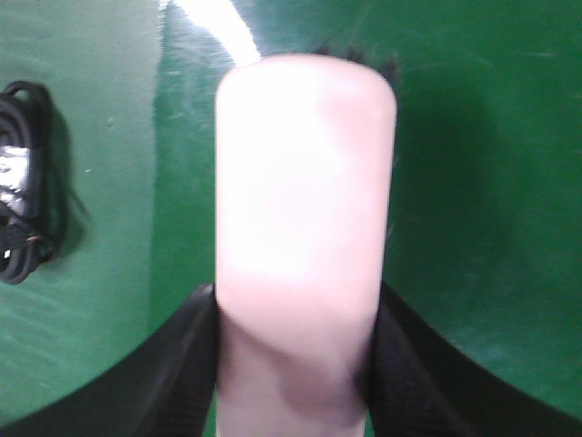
> Determine whether pixel (49,412) or pixel (422,227) is closer to the camera.
1: pixel (49,412) 2: pixel (422,227)
1
> How much more distant than pixel (396,44) is pixel (96,328)?
1: 21.9 cm 2: 12.9 cm 3: 7.6 cm
3
> How far is pixel (265,349) from me, looking through this camera?
1: 4.4 cm 2: 2.3 cm 3: 1.2 cm 4: 8.4 cm
4
> Along the viewing direction, how far away is pixel (532,138)?
1: 37.9 cm 2: 19.3 cm 3: 74.2 cm 4: 9.9 cm
2
